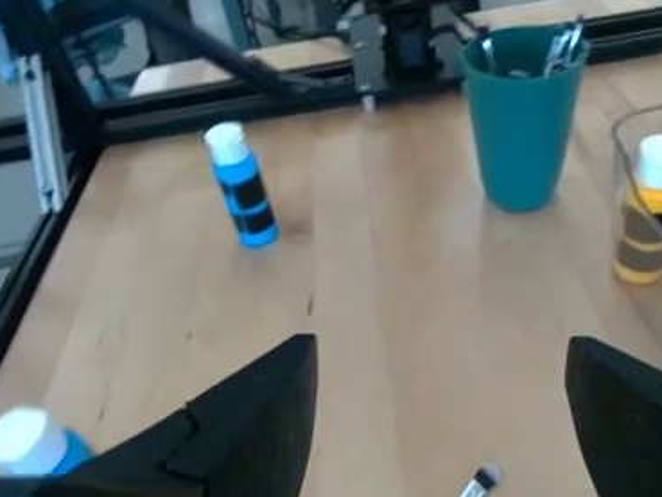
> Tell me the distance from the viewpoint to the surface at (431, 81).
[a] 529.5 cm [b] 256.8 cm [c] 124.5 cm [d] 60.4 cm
d
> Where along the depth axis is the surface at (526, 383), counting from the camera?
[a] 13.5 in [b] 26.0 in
a
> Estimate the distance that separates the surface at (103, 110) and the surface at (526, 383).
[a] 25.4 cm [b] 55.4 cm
b
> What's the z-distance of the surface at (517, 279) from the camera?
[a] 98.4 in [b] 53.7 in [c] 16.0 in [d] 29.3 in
c
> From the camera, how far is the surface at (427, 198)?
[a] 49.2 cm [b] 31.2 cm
a
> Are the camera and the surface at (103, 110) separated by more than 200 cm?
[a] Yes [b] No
b
